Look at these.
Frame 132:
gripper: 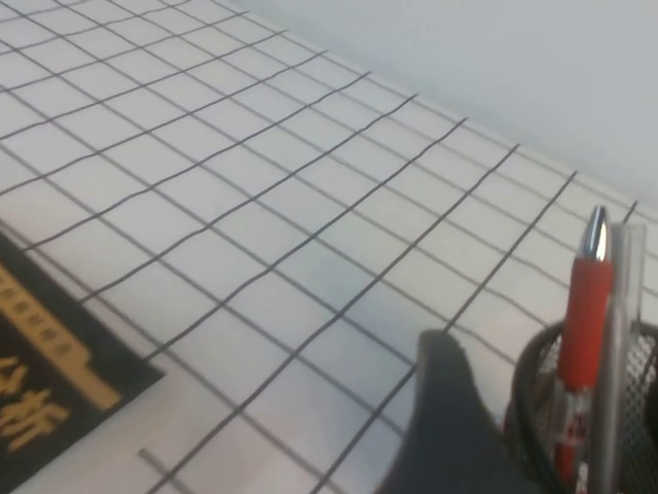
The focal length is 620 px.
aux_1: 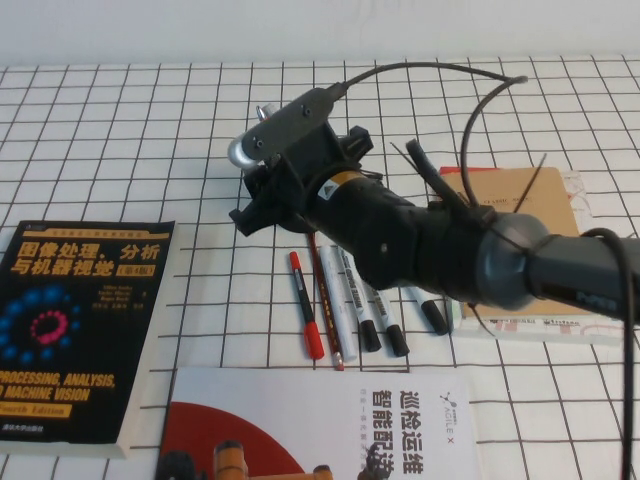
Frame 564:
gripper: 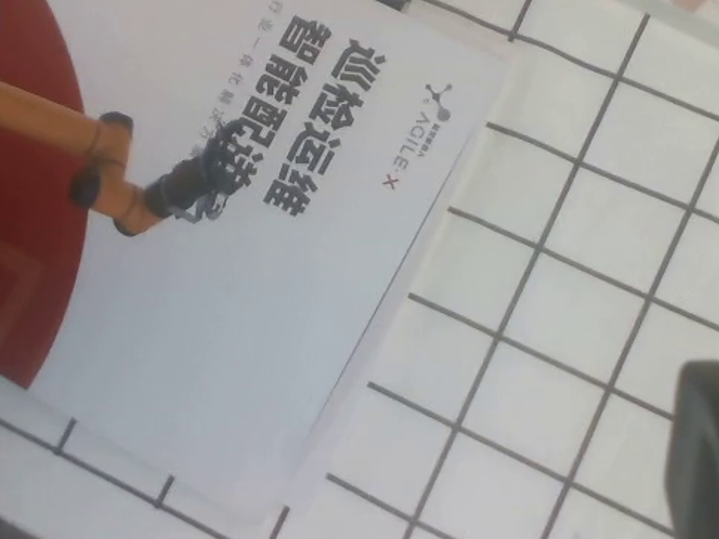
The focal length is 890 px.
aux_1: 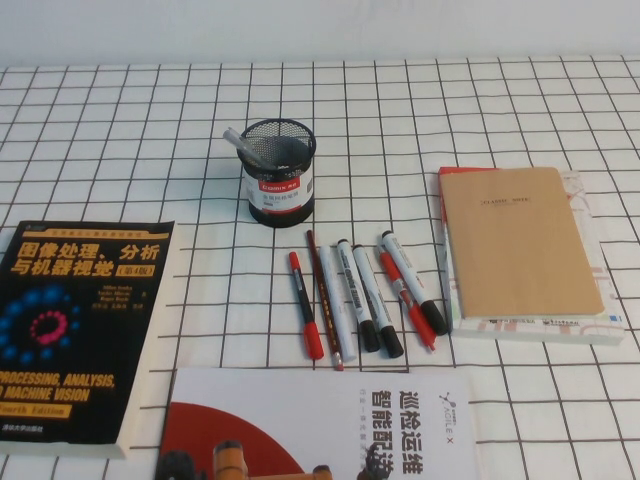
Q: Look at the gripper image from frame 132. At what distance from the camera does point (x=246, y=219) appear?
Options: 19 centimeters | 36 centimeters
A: 36 centimeters
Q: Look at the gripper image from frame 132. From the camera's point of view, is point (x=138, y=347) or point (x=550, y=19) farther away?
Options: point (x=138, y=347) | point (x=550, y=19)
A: point (x=550, y=19)
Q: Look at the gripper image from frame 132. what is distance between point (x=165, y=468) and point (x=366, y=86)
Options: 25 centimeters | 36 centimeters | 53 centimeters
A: 36 centimeters
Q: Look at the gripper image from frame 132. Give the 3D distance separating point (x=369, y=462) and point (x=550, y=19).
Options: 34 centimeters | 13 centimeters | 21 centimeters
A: 34 centimeters
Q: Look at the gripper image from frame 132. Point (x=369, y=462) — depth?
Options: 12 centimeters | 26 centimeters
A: 26 centimeters
